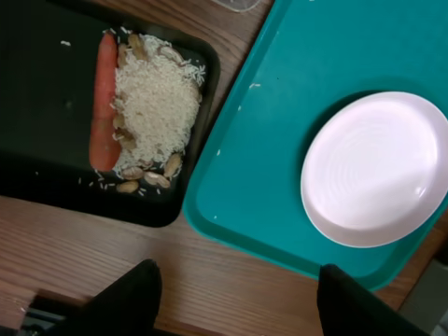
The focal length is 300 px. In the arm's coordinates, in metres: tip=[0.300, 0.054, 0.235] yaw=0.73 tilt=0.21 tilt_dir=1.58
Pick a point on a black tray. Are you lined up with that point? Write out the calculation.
Black tray: pixel (15, 93)
Spot straight below the gripper: (209, 135)
Gap right in the picture ≈ -0.184 m
Gap up in the picture ≈ 0.042 m
Picture right, in the arm's axes = (cos(yaw), sin(yaw)) = (cos(0.73), sin(0.73)) = (0.745, 0.667)
Picture up, in the arm's axes = (-sin(yaw), cos(yaw)) = (-0.667, 0.745)
Move = gap right × picture right + gap up × picture up = -0.184 × (0.745, 0.667) + 0.042 × (-0.667, 0.745) = (-0.165, -0.091) m
Target = tip + move = (0.300, 0.054) + (-0.165, -0.091) = (0.135, -0.037) m
Length of the move = √((-0.165)² + (-0.091)²) = 0.188 m
Lined up (within 0.02 m)? 0.188 ≥ 0.02, so no
